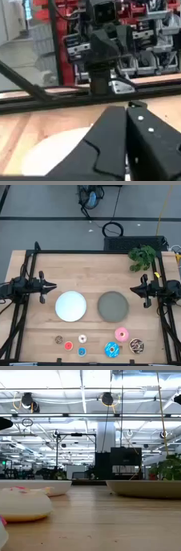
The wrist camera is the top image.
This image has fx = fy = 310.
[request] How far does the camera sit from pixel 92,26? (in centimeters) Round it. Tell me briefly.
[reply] The depth of pixel 92,26 is 60 cm.
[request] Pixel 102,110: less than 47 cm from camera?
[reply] nope
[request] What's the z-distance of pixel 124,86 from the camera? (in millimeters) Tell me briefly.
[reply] In camera coordinates, pixel 124,86 has a depth of 801 mm.
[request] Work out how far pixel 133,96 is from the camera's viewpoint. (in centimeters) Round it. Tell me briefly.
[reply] From the lens, pixel 133,96 is about 76 cm away.
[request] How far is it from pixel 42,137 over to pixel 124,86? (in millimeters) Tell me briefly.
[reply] Taking depth into account, pixel 42,137 and pixel 124,86 are 283 mm apart.
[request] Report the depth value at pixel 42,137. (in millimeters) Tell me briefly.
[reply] The distance from the camera to pixel 42,137 is 614 mm.
